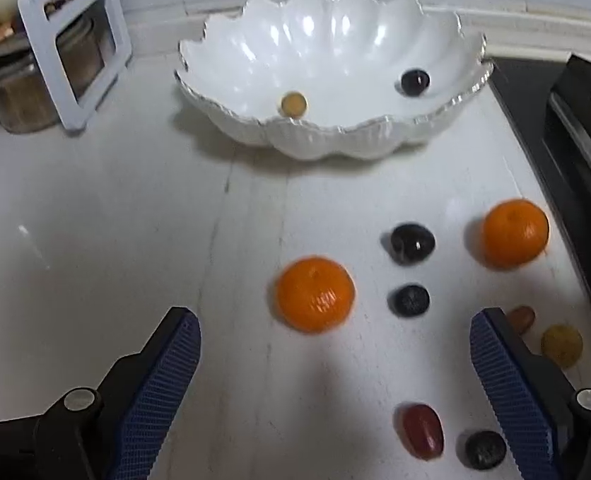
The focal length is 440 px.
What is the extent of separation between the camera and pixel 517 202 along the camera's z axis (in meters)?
0.257

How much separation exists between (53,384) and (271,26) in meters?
0.405

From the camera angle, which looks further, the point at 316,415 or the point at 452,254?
the point at 452,254

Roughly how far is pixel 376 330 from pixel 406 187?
0.411 ft

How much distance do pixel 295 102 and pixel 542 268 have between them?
247 millimetres

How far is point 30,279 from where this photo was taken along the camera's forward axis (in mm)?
300

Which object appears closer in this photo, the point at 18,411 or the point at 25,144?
the point at 18,411

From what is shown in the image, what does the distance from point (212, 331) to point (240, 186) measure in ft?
0.415

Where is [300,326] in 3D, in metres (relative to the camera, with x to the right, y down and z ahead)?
(0.003, 0.049, 0.242)

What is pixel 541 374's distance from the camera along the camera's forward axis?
81 mm

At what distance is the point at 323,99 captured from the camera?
403 mm

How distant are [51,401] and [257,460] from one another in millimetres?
139

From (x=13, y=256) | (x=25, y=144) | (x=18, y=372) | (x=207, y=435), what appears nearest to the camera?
(x=207, y=435)

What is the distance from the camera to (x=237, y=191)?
340mm

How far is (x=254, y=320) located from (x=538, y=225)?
18.8cm

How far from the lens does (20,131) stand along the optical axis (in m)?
0.432

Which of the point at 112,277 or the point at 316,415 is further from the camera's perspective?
the point at 112,277

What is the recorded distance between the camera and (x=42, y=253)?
316mm

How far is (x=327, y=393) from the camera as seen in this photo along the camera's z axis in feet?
0.759

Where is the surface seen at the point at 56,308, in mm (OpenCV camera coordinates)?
(-174, 53, 282)

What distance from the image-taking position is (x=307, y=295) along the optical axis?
23.7 cm

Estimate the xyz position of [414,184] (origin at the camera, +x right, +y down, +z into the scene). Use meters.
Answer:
(0.093, -0.043, 0.328)

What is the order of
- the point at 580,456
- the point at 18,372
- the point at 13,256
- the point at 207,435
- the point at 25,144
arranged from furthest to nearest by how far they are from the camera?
the point at 25,144 > the point at 13,256 > the point at 18,372 > the point at 207,435 > the point at 580,456
